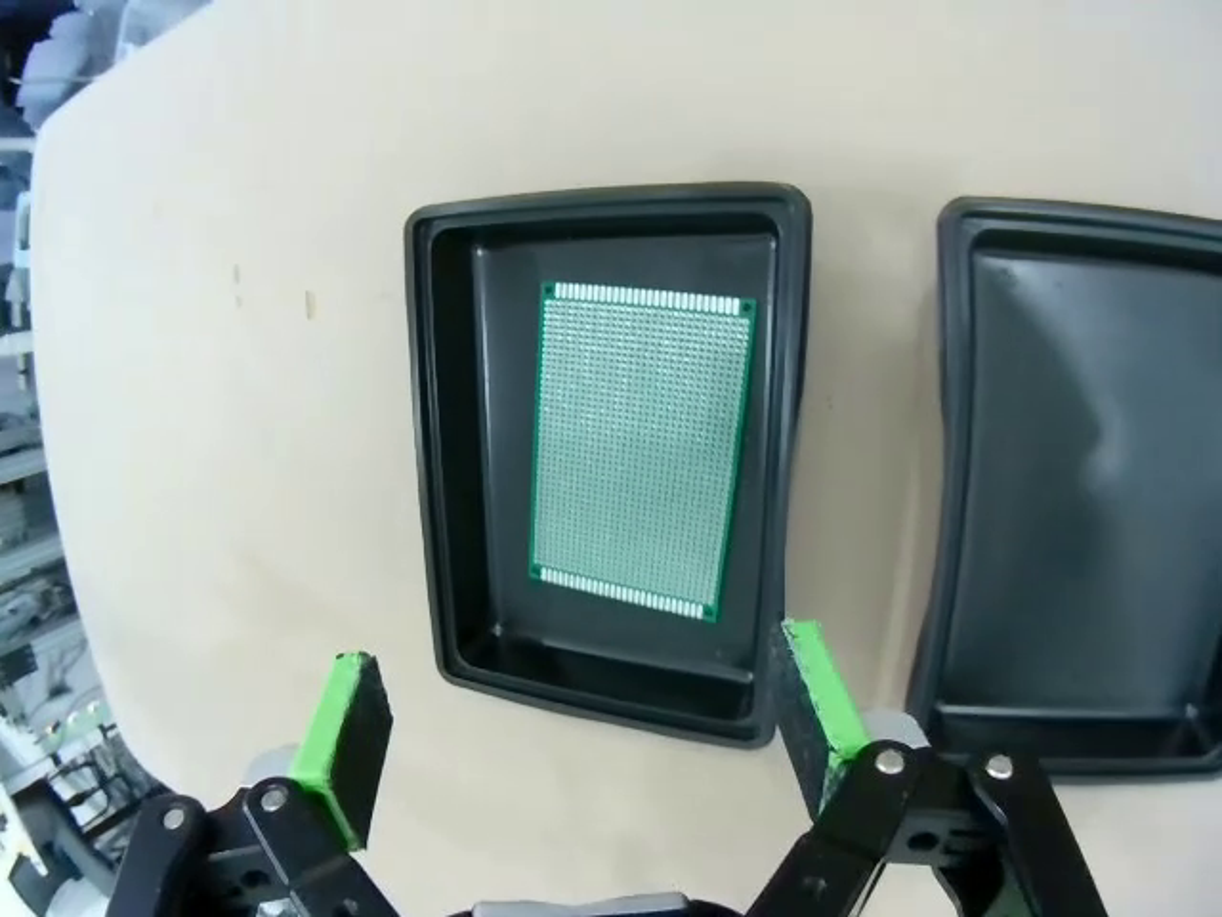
Operator: The green board seen at (642, 367) less wide than 4 cm?
(1) No (2) Yes
Robot: (1) No
Operator: So how far away from us is the green board seen at (642, 367) in this picture?
(1) 12.4 cm (2) 24.0 cm
Robot: (2) 24.0 cm
Operator: How long is the green board seen at (642, 367) at its longest point?
(1) 18.5 cm (2) 7.4 cm (3) 29.2 cm (4) 11.7 cm
Robot: (4) 11.7 cm
